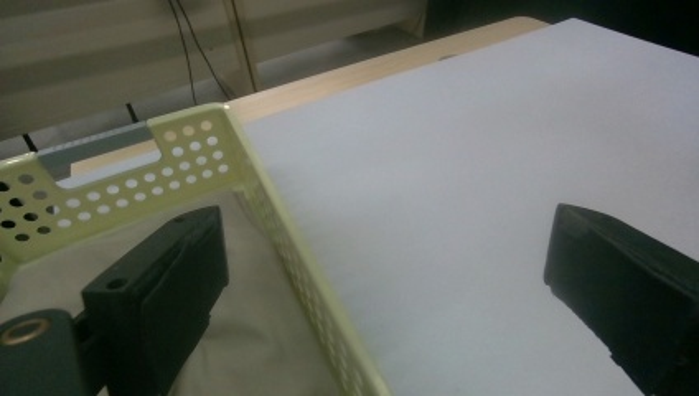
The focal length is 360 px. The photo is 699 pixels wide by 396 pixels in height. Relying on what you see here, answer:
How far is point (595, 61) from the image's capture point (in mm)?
505

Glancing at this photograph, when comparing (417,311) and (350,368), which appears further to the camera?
(417,311)

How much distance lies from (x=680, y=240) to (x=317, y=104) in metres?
0.380

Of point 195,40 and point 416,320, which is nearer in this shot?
point 416,320

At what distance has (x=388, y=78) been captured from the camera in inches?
19.33

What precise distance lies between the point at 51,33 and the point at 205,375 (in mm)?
1335

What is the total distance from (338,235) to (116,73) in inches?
51.12

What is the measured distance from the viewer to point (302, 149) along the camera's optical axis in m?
0.389

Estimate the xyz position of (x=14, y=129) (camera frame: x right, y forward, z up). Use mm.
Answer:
(-1099, 1162, 225)

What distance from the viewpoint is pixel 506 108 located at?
43.1 centimetres

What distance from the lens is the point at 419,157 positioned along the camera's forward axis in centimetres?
37.1

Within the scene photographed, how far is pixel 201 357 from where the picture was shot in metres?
0.208

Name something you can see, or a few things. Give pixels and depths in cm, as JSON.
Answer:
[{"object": "bare table", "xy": [460, 205], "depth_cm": 32.2}, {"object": "cloth", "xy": [254, 329], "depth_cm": 21.4}]

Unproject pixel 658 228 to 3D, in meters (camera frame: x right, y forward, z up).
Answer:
(0.256, 0.294, -0.025)

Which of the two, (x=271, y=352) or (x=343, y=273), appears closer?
(x=271, y=352)

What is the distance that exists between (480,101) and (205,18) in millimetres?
1212

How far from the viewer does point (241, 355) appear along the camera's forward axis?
0.677 ft

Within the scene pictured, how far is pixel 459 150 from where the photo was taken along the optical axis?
1.233 ft
